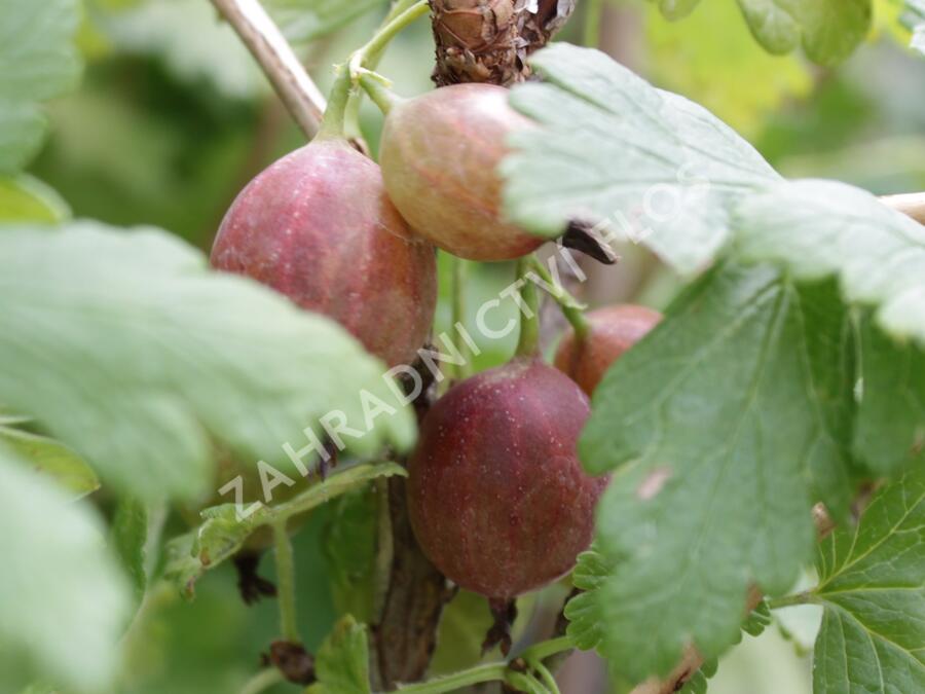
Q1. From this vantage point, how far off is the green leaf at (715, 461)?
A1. 166 millimetres or so.

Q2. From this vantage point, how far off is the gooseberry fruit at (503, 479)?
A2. 194 millimetres or so.

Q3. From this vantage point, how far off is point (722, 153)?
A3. 177 millimetres or so.

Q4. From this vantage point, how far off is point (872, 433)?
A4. 167 millimetres or so.

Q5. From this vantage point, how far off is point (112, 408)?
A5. 147 millimetres or so.

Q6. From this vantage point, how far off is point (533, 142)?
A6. 166 millimetres or so.

